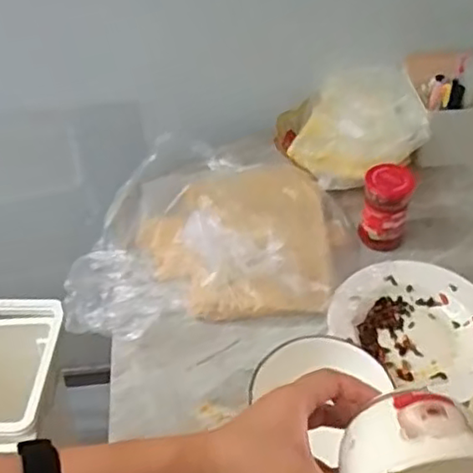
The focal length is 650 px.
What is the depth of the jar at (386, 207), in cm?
90.4
